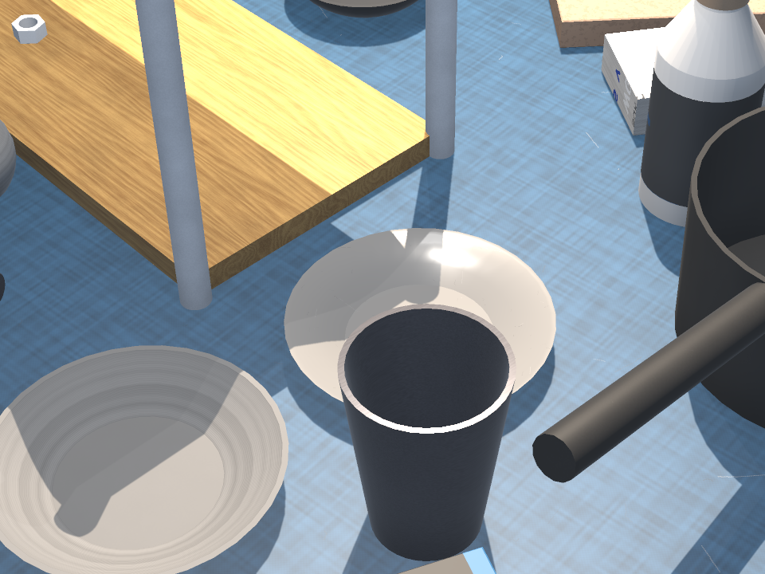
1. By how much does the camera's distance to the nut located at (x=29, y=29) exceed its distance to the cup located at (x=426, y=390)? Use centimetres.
28.2 cm.
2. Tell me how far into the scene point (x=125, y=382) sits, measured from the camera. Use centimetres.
79.2 cm.
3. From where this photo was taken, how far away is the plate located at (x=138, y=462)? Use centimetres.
76.5 cm.
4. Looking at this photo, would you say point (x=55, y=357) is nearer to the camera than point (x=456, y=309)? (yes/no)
No.
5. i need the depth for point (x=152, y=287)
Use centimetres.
86.3 cm.
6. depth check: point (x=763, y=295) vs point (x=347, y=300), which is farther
Point (x=347, y=300).
